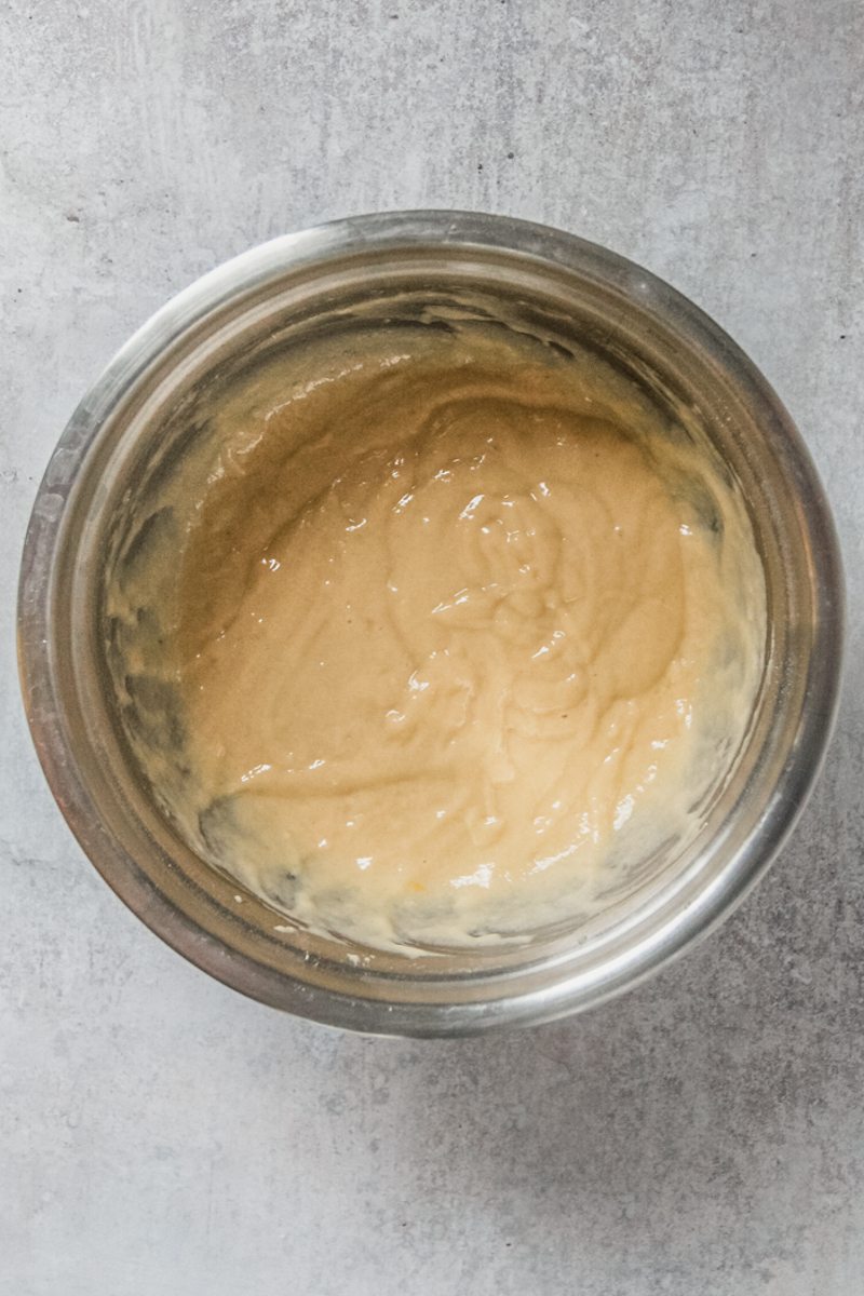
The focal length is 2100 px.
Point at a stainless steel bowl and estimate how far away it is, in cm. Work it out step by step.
Pixel: (389, 289)
Opposite edges: (350, 1022), (493, 218)
Apparent size = √((493 − 350)² + (1022 − 218)²) = 817 px
True size ≈ 23.5 cm
Distance from the camera = focal length × true size ÷ apparent size = 2100 × 23.5 ÷ 817 = 60.4 cm
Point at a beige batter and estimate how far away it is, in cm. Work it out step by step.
Pixel: (455, 633)
Opposite edges: (331, 928), (564, 363)
Apparent size = √((564 − 331)² + (928 − 363)²) = 611 px
True size ≈ 19.0 cm
Distance from the camera = focal length × true size ÷ apparent size = 2100 × 19.0 ÷ 611 = 65.3 cm
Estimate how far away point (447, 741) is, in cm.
65.4
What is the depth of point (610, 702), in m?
0.651
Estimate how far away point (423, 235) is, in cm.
59.7
